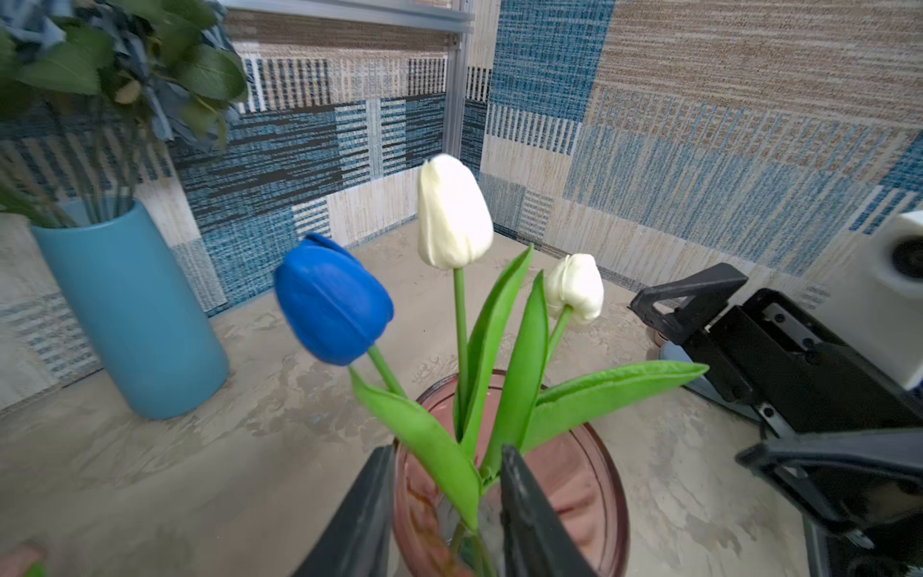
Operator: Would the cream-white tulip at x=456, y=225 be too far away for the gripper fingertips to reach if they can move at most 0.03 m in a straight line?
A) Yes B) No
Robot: A
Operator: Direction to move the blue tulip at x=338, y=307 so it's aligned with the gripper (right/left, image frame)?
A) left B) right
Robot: B
